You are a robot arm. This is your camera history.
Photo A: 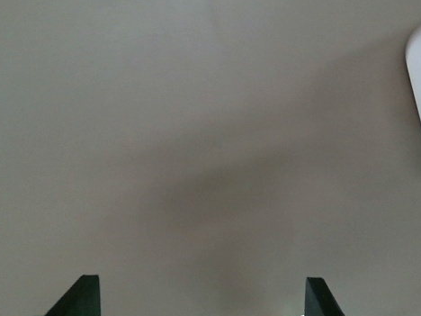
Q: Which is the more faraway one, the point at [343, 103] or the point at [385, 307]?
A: the point at [385, 307]
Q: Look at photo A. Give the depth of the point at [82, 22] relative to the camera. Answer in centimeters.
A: 50.6 cm
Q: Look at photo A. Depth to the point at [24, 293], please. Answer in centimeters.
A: 64.5 cm
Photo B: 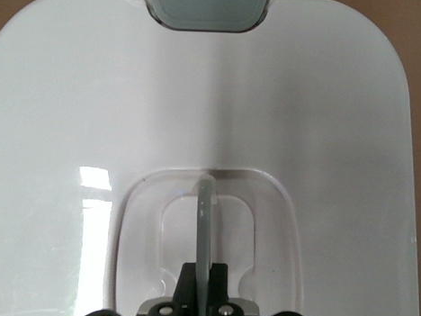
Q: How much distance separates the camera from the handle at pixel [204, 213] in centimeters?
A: 17.0 cm
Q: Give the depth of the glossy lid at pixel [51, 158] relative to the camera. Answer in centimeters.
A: 19.5 cm
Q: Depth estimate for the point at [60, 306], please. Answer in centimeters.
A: 18.7 cm
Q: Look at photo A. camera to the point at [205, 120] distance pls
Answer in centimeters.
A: 55.3 cm
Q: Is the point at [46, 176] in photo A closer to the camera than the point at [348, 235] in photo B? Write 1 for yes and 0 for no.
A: 0
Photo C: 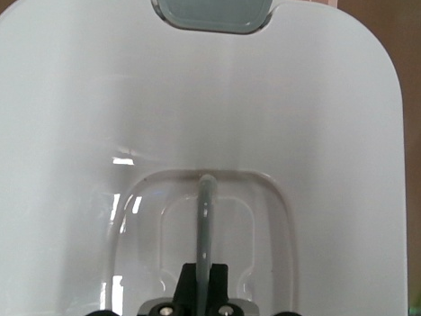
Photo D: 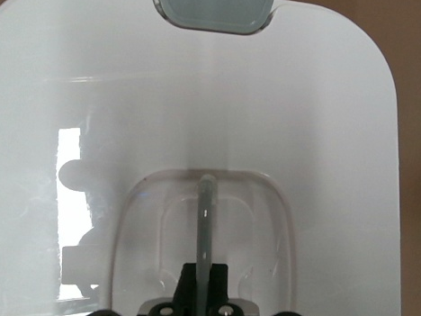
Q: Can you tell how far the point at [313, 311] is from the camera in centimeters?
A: 19.3 cm
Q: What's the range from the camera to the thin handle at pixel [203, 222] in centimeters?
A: 17.6 cm
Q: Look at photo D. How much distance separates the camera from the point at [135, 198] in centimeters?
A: 19.6 cm
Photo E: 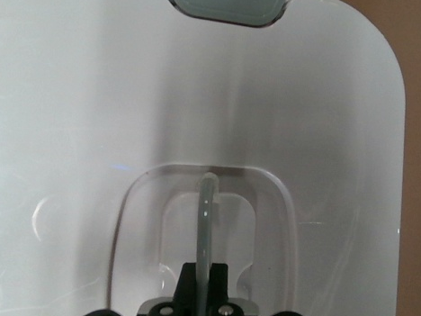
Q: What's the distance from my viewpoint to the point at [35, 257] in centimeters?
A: 18.3 cm
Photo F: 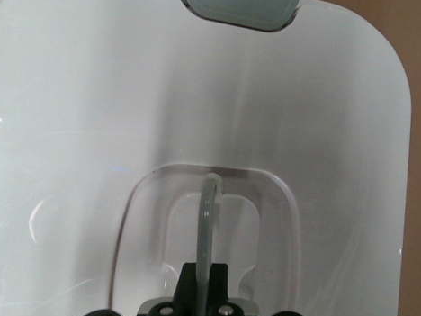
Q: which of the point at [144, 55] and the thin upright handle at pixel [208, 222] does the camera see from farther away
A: the point at [144, 55]
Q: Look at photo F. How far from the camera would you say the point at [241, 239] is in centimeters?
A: 20.5 cm
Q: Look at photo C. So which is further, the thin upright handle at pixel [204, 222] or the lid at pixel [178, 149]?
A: the lid
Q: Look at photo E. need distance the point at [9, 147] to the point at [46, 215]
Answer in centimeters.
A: 4.0 cm
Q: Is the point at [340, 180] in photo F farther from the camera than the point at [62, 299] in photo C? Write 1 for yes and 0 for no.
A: 1
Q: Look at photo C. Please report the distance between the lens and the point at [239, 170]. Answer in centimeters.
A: 20.2 cm
